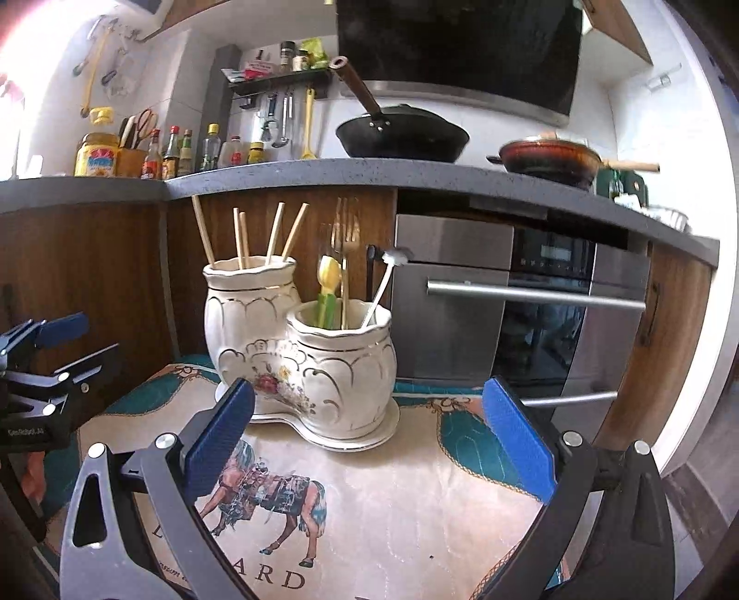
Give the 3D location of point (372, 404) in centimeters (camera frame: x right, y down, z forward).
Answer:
(0.5, 7.7, 20.7)

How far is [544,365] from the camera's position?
481 millimetres

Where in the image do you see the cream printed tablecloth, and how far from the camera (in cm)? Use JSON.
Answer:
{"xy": [393, 531], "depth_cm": 14.5}

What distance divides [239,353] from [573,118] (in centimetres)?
140.9

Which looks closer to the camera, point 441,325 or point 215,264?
point 215,264

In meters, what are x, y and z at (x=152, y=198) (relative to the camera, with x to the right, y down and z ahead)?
(-0.412, -0.201, 0.407)

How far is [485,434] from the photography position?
23.9 centimetres

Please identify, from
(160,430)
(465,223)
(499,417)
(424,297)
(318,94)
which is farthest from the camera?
(318,94)

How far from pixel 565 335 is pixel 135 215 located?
2.848 ft

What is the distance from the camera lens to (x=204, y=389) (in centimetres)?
28.5

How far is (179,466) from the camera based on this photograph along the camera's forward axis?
0.054 meters

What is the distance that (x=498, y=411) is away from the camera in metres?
0.092

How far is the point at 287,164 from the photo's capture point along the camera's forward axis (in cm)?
40.3

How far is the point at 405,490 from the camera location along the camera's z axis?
0.181 m

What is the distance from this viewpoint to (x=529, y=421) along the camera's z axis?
0.073 meters

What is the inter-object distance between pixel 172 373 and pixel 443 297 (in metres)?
0.428

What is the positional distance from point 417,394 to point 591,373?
47.4 cm

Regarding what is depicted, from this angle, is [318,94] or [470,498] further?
[318,94]
